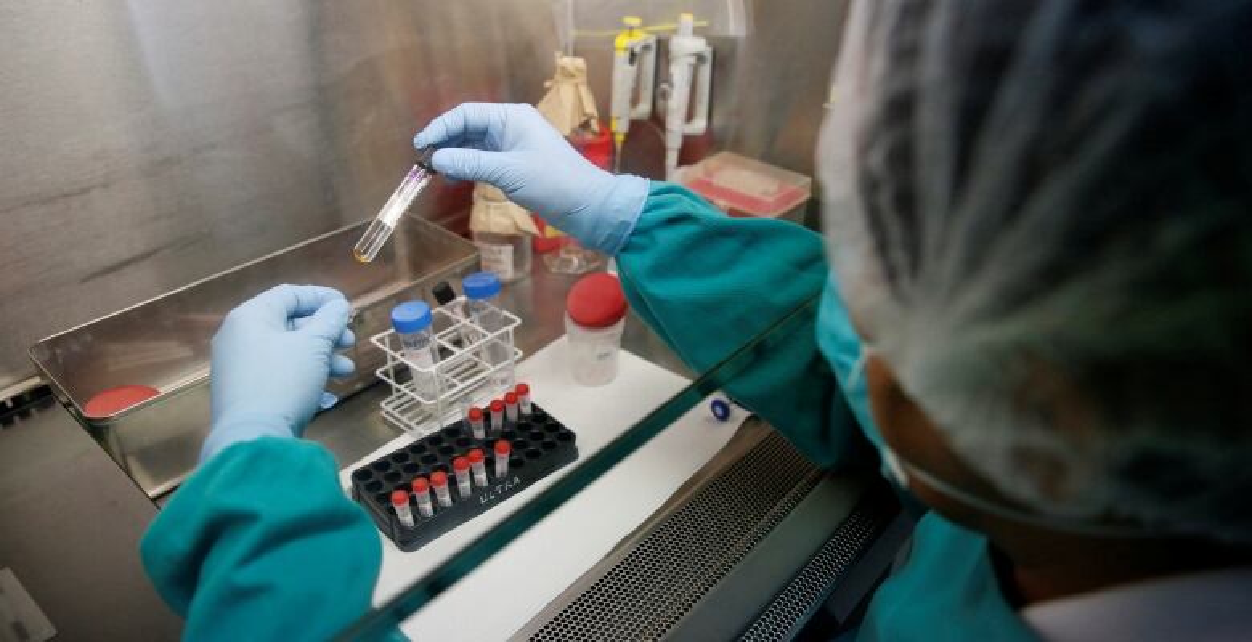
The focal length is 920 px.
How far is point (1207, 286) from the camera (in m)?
0.31
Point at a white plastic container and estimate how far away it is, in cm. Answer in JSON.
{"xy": [594, 328], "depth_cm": 76.1}
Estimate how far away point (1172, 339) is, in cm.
32.2
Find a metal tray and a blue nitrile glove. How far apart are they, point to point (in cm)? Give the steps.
Metal tray: pixel (195, 320), depth ≈ 72.4 cm
Blue nitrile glove: pixel (536, 170), depth ≈ 66.2 cm
Difference in the image plane ≈ 29.5 cm
Depth difference = 72.4 − 66.2 = 6.2 cm
Total distance = √(difference in the image plane² + depth difference²) = √(29.5² + 6.2²) = 30.1 cm
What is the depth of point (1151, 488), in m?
0.35
